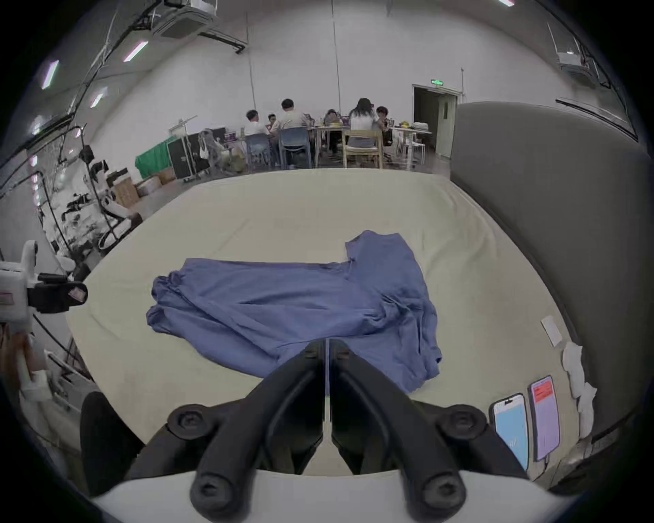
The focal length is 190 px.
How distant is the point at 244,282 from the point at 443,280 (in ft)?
1.50

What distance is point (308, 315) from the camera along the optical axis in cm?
33.8

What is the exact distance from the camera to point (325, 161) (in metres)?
3.73

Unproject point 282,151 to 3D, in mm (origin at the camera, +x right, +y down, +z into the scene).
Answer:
(-720, -1774, 2750)

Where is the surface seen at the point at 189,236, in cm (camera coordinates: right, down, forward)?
(-54.2, -10.2, 63.6)

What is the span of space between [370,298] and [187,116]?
8532 mm

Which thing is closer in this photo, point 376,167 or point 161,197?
point 376,167

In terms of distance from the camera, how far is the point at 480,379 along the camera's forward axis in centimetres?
21.6

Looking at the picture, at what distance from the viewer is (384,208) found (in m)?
0.68

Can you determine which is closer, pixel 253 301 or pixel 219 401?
pixel 219 401

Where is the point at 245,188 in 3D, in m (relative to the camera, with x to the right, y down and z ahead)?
(-0.475, -0.433, 1.021)

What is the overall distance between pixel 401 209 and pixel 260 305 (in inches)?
22.99

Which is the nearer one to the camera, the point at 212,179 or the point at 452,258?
the point at 452,258

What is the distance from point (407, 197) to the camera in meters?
0.76

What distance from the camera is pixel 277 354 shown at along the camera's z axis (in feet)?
0.91

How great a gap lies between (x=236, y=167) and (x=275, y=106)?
2753 mm

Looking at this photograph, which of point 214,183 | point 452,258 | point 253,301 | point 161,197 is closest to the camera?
point 253,301

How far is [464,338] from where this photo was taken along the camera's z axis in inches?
11.07

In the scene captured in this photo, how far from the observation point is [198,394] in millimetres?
225

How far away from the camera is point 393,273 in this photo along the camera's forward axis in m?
0.40

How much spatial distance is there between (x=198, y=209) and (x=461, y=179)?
57.59 inches

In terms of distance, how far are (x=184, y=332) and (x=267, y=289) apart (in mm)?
200

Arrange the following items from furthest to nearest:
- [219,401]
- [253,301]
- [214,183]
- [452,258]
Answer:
1. [214,183]
2. [452,258]
3. [253,301]
4. [219,401]
